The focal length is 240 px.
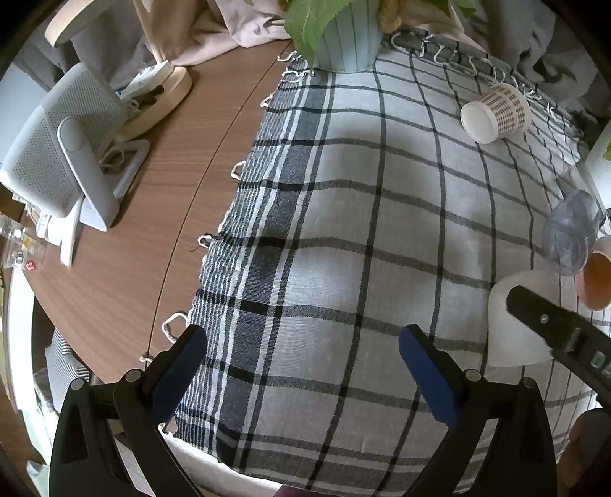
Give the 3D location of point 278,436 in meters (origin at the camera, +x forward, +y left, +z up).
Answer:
(0.146, 0.019, -0.140)

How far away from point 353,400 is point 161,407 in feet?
0.45

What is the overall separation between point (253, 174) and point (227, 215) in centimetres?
4.6

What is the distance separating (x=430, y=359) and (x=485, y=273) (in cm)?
14.2

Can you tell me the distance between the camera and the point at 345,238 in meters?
0.18

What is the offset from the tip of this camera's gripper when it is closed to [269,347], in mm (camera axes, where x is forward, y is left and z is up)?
(37, 25, -31)

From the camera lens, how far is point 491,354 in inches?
5.53

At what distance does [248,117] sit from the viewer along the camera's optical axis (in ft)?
0.80

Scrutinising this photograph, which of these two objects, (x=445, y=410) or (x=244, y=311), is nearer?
(x=445, y=410)

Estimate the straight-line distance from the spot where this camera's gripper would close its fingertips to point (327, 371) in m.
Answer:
0.06

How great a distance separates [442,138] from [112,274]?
0.41m

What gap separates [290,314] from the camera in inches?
6.77

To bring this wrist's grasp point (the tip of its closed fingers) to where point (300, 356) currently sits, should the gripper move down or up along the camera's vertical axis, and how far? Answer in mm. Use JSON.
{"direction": "down", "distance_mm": 37}

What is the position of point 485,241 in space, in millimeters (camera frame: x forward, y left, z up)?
(167, -167, 17)

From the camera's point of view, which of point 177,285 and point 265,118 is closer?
point 177,285

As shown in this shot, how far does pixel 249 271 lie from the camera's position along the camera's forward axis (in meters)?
0.18

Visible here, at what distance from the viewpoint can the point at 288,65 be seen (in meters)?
0.26

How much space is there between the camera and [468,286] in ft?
0.52

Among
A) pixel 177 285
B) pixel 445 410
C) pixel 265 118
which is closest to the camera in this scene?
pixel 445 410

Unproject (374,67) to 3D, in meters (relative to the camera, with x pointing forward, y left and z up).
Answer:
(0.249, -0.105, 0.284)

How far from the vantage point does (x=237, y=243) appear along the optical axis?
193mm

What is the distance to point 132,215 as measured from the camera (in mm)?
227

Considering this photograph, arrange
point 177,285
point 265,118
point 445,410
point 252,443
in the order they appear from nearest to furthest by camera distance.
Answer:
1. point 445,410
2. point 252,443
3. point 177,285
4. point 265,118

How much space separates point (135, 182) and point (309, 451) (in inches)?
14.03

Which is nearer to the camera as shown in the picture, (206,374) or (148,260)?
(206,374)

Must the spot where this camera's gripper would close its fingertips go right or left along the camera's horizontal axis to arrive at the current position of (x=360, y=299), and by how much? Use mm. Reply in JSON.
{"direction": "right", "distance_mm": 43}

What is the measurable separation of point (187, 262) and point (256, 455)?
7.20 inches
